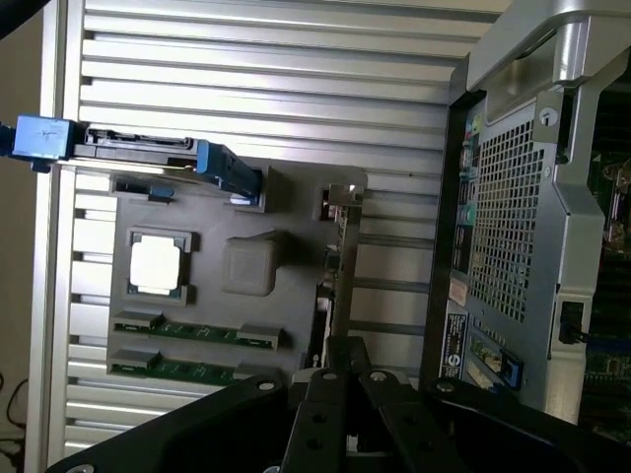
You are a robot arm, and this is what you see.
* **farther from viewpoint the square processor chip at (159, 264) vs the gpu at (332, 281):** The square processor chip
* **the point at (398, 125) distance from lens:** 341mm
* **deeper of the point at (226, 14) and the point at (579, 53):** The point at (226, 14)
